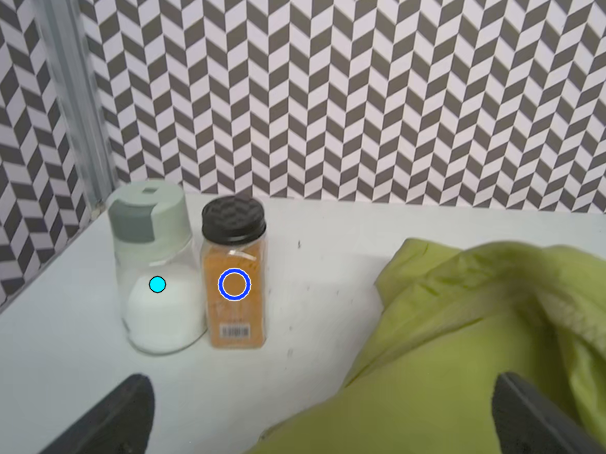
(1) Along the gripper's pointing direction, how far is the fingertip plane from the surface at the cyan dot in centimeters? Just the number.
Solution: 13.0
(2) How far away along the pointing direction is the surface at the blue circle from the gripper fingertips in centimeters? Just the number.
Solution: 13.4
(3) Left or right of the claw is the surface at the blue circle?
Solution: left
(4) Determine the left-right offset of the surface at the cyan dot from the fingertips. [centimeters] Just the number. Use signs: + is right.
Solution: -10.6
